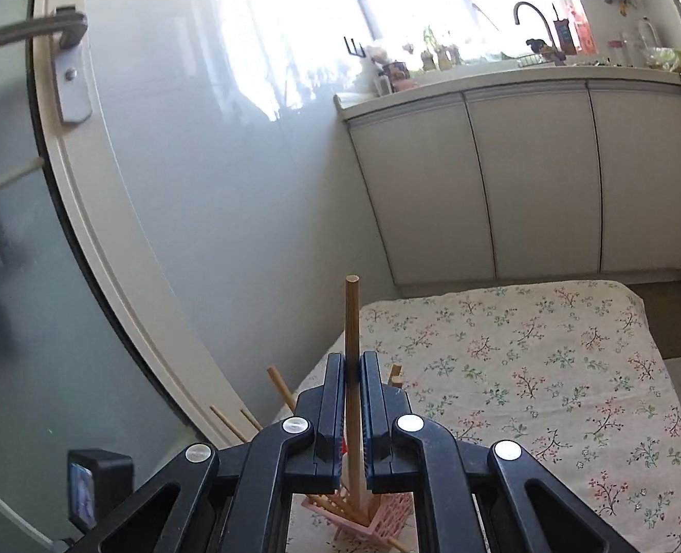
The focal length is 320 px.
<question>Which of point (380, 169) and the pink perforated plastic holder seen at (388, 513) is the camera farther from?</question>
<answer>point (380, 169)</answer>
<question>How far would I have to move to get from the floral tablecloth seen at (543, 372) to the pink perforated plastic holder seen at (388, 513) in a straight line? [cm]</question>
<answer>31.2 centimeters</answer>
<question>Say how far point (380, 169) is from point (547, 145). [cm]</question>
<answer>56.1 centimeters</answer>
